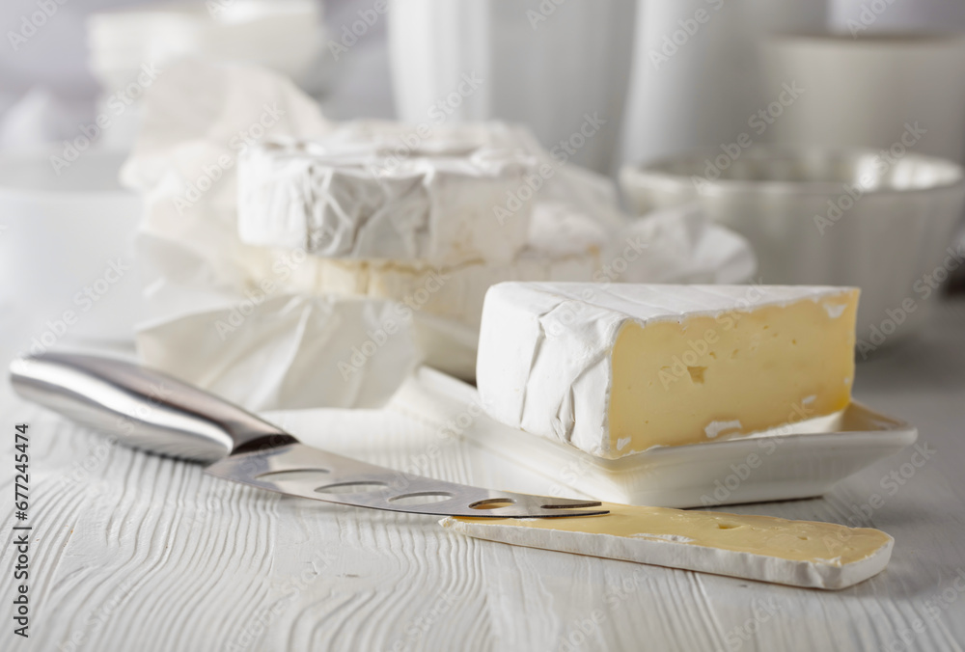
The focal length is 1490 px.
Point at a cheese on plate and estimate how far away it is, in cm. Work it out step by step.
Pixel: (661, 361)
Endpoints: (479, 366), (852, 355)
Apparent size = √((852 - 479)² + (366 - 355)²) = 373 px
True size ≈ 10.3 cm
Distance = focal length × true size / apparent size = 1490 × 10.3 / 373 = 41.1 cm
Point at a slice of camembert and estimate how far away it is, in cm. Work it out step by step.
Pixel: (703, 541)
Endpoints: (440, 522), (888, 556)
Apparent size = √((888 - 440)² + (556 - 522)²) = 449 px
True size ≈ 11.3 cm
Distance = focal length × true size / apparent size = 1490 × 11.3 / 449 = 37.5 cm
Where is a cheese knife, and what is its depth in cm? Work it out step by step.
Pixel: (247, 444)
Endpoints: (11, 371), (604, 511)
Apparent size = √((604 - 11)² + (511 - 371)²) = 609 px
True size ≈ 17.7 cm
Distance = focal length × true size / apparent size = 1490 × 17.7 / 609 = 43.3 cm
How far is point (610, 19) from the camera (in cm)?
64.7
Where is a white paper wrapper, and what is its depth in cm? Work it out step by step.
Pixel: (348, 308)
Endpoints: (141, 245), (749, 274)
Apparent size = √((749 - 141)² + (274 - 245)²) = 609 px
True size ≈ 21.2 cm
Distance = focal length × true size / apparent size = 1490 × 21.2 / 609 = 51.9 cm
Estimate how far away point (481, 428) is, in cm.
46.1
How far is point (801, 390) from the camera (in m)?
0.43
